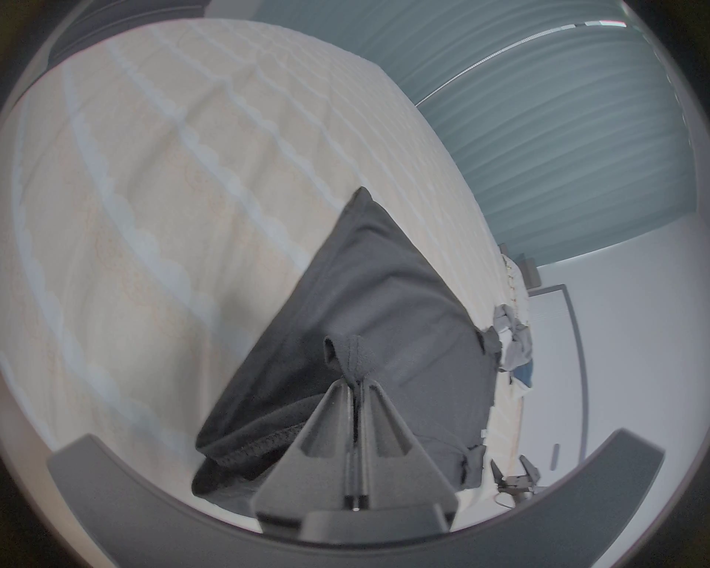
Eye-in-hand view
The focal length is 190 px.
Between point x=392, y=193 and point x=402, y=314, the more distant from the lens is point x=392, y=193.
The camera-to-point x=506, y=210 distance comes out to 122.5cm.
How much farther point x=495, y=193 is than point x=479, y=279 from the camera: 66.1cm.
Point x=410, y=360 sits 19.9cm from the camera.
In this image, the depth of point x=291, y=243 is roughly 14.6cm.
